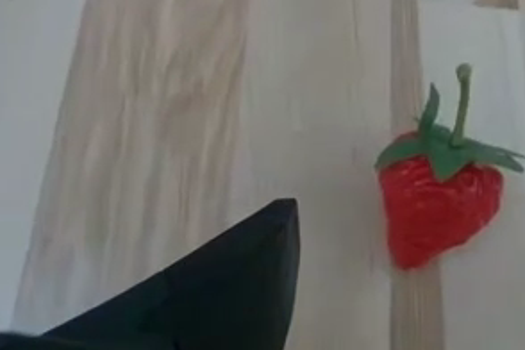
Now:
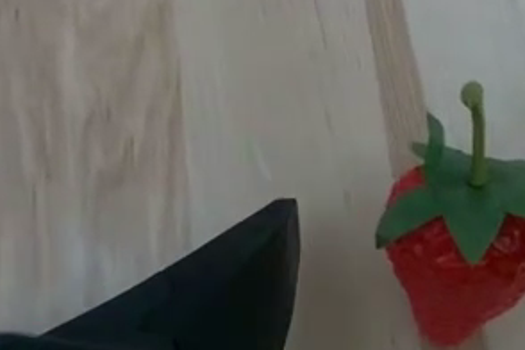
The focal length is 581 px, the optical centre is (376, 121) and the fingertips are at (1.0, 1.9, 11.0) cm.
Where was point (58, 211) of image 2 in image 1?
[139, 119]
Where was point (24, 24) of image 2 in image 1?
out of view
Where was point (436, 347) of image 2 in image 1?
[402, 270]
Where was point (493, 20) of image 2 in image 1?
[485, 50]
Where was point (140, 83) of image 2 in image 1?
[216, 39]
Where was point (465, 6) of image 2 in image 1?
[465, 35]
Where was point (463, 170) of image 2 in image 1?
[446, 133]
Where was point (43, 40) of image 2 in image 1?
out of view
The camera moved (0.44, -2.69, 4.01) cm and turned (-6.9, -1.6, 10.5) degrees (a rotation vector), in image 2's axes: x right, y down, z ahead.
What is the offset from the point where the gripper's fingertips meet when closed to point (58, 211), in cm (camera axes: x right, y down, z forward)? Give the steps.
Same point in image 1: (139, 119)
Lens distortion: small
Corrected for the turn = (139, 119) rotated by (6.9, 1.6, -10.5) degrees = (154, 91)
Shift in y = 91 − 211 = -120 px
Pixels from centre = 91 − 121 = -30 px
Depth = (focal length × move down − pixels from centre × move ahead) / shift = (581 × (-2.69) − (-30) × 4.01) / (-120) = (-1562.89 − (-120.3)) / (-120) = -1442.59 / (-120) = 12.0 cm
Right of the camera = (x − centre x) × depth / focal length = (58 − 376) × 12.0 / 581 = -6.6 cm
Down from the camera = (y − centre y) × depth / focal length = (211 − 121) × 12.0 / 581 = 1.9 cm
Offset = (right, down, depth) − fingertips = (-6.6, 1.9, 12.0) − (1.0, 1.9, 11.0) = (-7.6, 0.0, 1.0) cm
Would closing now pinch that exact spot? no
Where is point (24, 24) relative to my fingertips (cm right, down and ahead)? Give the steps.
Same point in image 1: out of view, so can't triangulate
Estimated depth ≈ 12.9 cm
Right of the camera = (x − centre x) × depth / focal length = (24 − 376) × 12.9 / 581 = -7.8 cm
Down from the camera = (y − centre y) × depth / focal length = (24 − 121) × 12.9 / 581 = -2.2 cm
Offset = (right, down, depth) − fingertips = (-7.8, -2.2, 12.9) − (1.0, 1.9, 11.0) = (-8.8, -4.1, 1.9) cm
Would closing now pinch that exact spot? no
